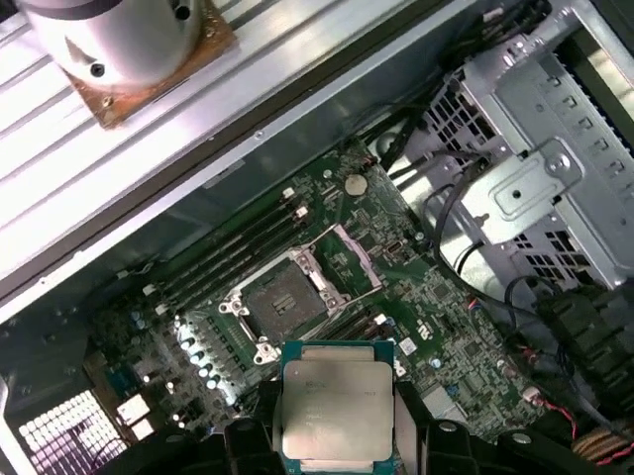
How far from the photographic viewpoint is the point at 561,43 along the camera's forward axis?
0.281 m

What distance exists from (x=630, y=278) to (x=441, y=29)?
0.712 ft

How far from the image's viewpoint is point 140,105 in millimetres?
379

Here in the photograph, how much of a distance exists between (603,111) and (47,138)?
0.485m

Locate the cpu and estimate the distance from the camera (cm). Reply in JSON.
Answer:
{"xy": [334, 408], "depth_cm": 15.0}

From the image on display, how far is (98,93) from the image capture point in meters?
0.374

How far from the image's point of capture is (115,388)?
33.5cm

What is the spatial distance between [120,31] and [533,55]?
311 millimetres

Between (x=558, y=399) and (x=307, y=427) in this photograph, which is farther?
(x=558, y=399)

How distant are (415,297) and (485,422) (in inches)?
5.01

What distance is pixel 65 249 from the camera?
0.205 metres

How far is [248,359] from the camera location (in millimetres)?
350

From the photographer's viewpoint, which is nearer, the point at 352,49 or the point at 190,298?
the point at 352,49

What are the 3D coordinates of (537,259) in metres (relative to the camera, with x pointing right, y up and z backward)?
(0.196, -0.016, -0.345)

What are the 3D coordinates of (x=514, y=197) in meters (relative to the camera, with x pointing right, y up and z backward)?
(0.142, 0.031, -0.279)

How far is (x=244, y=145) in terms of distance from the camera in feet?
0.685

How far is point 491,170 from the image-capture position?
0.912ft

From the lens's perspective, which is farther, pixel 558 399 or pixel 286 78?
pixel 286 78
